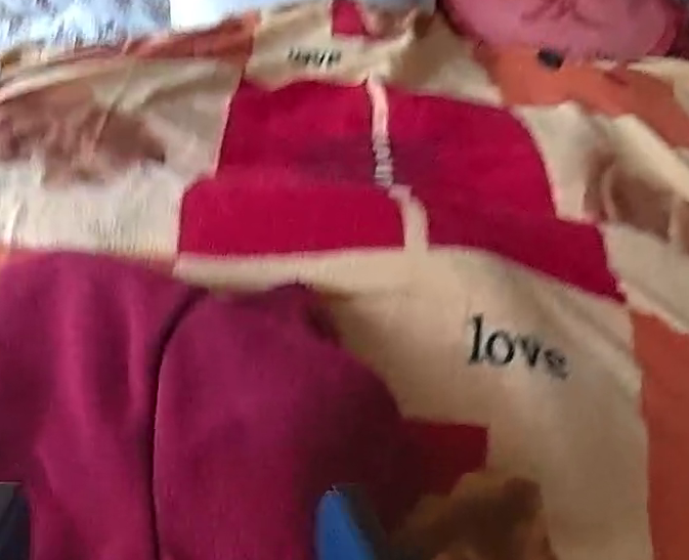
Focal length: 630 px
the spot at (23, 118) / the spot at (166, 66) distance (millimeters): 138
closest between the spot at (634, 189) and the spot at (165, 346): spot at (165, 346)
the spot at (312, 86) camera range (millimeters): 553
